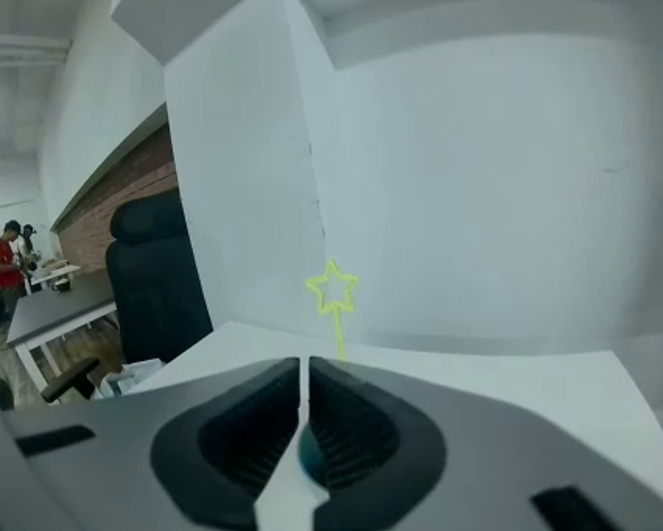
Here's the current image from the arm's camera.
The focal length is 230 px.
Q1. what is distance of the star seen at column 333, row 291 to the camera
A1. 43 cm, roughly.

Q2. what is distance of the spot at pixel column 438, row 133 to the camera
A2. 42 cm, roughly.

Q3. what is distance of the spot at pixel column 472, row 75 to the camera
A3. 35 cm, roughly.

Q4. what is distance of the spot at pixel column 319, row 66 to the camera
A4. 37 cm, roughly.

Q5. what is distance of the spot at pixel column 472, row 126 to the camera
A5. 39 cm, roughly.

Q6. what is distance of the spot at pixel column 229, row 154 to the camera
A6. 42 cm, roughly.

